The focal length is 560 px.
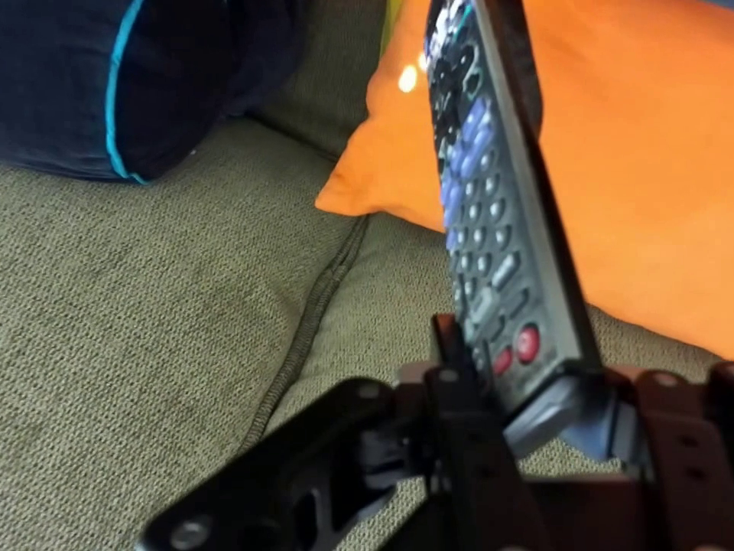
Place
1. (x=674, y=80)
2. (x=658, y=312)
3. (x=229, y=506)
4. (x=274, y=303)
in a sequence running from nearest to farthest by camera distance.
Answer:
1. (x=229, y=506)
2. (x=674, y=80)
3. (x=658, y=312)
4. (x=274, y=303)

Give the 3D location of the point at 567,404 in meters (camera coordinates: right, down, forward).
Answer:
(0.038, 0.025, 0.106)

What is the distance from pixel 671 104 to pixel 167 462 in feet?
1.12

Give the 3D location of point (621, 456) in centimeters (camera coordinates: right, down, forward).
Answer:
(4.2, 3.0, 9.1)

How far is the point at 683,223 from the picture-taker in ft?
1.02

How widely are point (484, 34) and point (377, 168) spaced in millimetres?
219

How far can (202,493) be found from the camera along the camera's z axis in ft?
0.30

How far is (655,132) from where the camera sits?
0.29m

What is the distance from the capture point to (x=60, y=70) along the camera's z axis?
0.29 m

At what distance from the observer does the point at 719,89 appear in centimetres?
27.5

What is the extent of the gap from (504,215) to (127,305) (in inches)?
11.35

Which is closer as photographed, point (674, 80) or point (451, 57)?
point (451, 57)

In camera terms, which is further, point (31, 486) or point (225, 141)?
point (225, 141)

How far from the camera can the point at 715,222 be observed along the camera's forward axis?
1.009 ft

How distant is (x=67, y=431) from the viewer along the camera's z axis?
1.022 feet

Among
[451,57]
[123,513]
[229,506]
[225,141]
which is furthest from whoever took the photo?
[225,141]

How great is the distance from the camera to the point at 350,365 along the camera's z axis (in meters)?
0.40

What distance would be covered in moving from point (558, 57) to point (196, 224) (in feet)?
0.85

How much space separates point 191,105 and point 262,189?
0.341ft

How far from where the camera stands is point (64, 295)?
0.34 m

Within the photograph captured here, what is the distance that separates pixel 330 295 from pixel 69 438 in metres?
0.22

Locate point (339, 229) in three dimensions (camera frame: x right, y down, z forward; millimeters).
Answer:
(-24, -41, 494)
